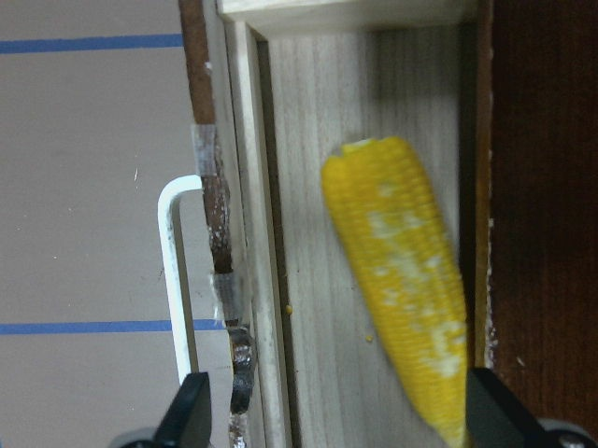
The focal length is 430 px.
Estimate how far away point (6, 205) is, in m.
0.370
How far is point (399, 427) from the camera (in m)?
0.250
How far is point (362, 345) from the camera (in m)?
0.243
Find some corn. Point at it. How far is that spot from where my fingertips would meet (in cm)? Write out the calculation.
Where the fingertips would meet: at (335, 381), depth ≈ 16.0 cm
Corn: at (402, 279), depth ≈ 20.8 cm
Ahead = object depth − fingertip depth = 20.8 − 16.0 = 4.8 cm
Right of the fingertips ≈ 3.6 cm
Down from the fingertips ≈ -3.2 cm
Total distance = √(ahead² + right² + down²) = √(4.8² + 3.6² + (-3.2)²) = 6.8 cm
